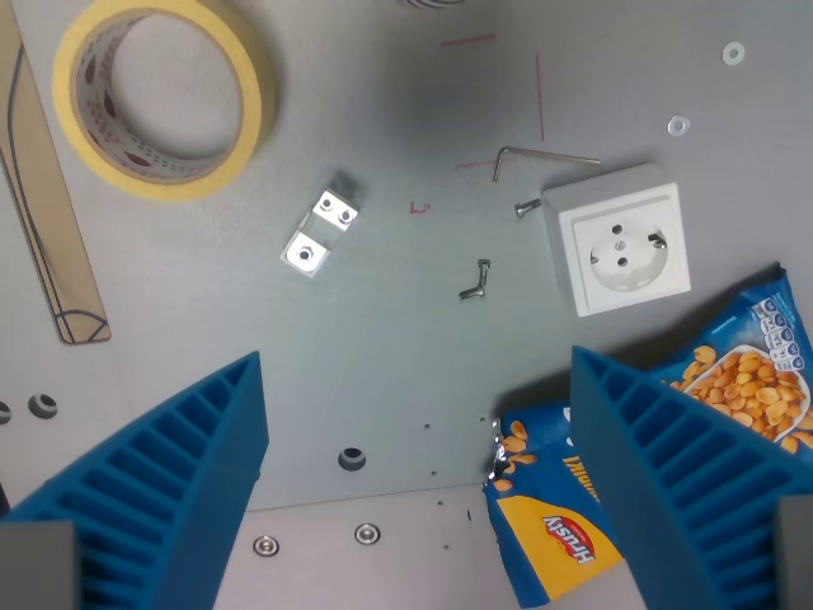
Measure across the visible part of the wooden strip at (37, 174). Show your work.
Real size: about 3.0 cm
Endpoints: (10, 184), (59, 168)
Apparent size = sqrt((59 - 10)^2 + (184 - 168)^2) = 52 px
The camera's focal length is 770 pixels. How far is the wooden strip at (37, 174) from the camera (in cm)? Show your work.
Depth = focal length * real size / apparent size = 770 * 3.0 / 52 = 44.4 cm
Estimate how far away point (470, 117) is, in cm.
42.2
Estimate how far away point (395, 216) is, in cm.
44.2
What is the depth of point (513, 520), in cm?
47.3
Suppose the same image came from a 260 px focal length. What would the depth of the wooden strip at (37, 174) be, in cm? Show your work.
Depth = focal length * real size / apparent size = 260 * 3.0 / 52 = 15.0 cm
